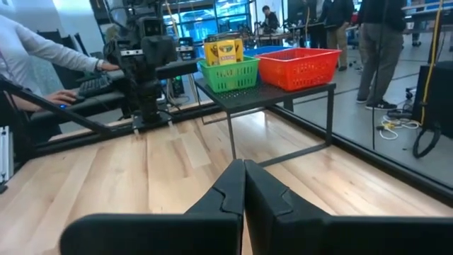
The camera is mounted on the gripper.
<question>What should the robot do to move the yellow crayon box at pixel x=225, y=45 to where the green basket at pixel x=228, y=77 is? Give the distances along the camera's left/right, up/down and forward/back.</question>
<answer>0.7 centimeters to the right / 6.4 centimeters down / 0.2 centimeters forward</answer>
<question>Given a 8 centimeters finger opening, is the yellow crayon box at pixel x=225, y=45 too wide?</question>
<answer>nope</answer>
